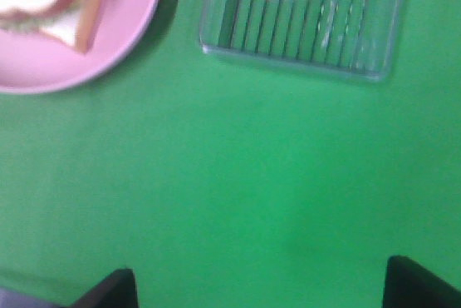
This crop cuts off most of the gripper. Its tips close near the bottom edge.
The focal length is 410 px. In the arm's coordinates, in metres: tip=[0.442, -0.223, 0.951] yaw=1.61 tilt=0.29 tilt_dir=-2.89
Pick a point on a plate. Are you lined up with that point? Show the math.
Plate: pixel (30, 62)
Going straight down, the gripper lands at: (263, 203)
Offset right in the image ≈ -0.186 m
Offset up in the image ≈ 0.109 m
Image right, in the arm's axes = (cos(yaw), sin(yaw)) = (cos(1.61), sin(1.61)) = (-0.039, 0.999)
Image up, in the arm's axes = (-sin(yaw), cos(yaw)) = (-0.999, -0.039)
Move = offset right · image right + offset up · image up = -0.186 · (-0.039, 0.999) + 0.109 · (-0.999, -0.039) = (-0.102, -0.190) m
New position = tip + move = (0.442, -0.223) + (-0.102, -0.190) = (0.340, -0.413) m
Length of the move = √((-0.102)² + (-0.190)²) = 0.216 m
Lined up (within 0.02 m)? 0.216 ≥ 0.02, so no
